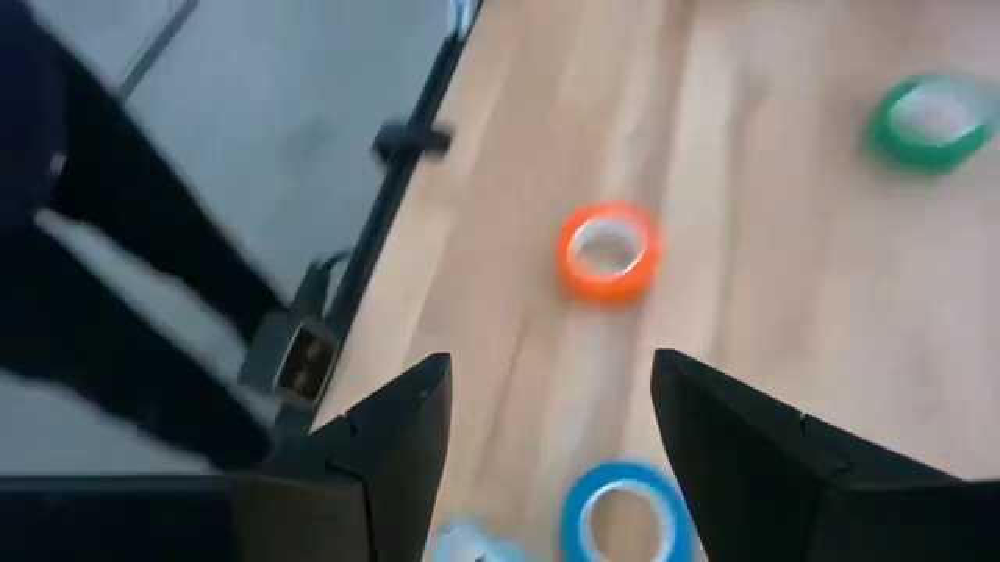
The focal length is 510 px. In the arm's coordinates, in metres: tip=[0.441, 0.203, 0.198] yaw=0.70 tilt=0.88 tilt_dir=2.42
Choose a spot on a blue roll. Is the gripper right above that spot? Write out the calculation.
Blue roll: at (627, 515)
Spot straight below the gripper: (580, 482)
Gap right in the picture: about 0.023 m
Gap up in the picture: about -0.014 m
Picture right, in the arm's axes = (cos(yaw), sin(yaw)) = (cos(0.70), sin(0.70)) = (0.765, 0.644)
Picture up, in the arm's axes = (-sin(yaw), cos(yaw)) = (-0.644, 0.765)
Move = gap right * picture right + gap up * picture up = 0.023 * (0.765, 0.644) + (-0.014) * (-0.644, 0.765) = (0.027, 0.004) m
New position = tip + move = (0.441, 0.203) + (0.027, 0.004) = (0.468, 0.207) m
Length of the move = sqrt(0.027^2 + 0.004^2) = 0.027 m
Lined up (within 0.02 m)? 0.027 >= 0.02, so no
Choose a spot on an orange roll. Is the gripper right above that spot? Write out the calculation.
Orange roll: at (608, 248)
Spot straight below the gripper: (580, 482)
Gap right in the picture: about 0.027 m
Gap up in the picture: about 0.134 m
Picture right, in the arm's axes = (cos(yaw), sin(yaw)) = (cos(0.70), sin(0.70)) = (0.765, 0.644)
Picture up, in the arm's axes = (-sin(yaw), cos(yaw)) = (-0.644, 0.765)
Move = gap right * picture right + gap up * picture up = 0.027 * (0.765, 0.644) + 0.134 * (-0.644, 0.765) = (-0.066, 0.120) m
New position = tip + move = (0.441, 0.203) + (-0.066, 0.120) = (0.375, 0.323) m
Length of the move = sqrt((-0.066)^2 + 0.120^2) = 0.137 m
Lined up (within 0.02 m)? 0.137 >= 0.02, so no
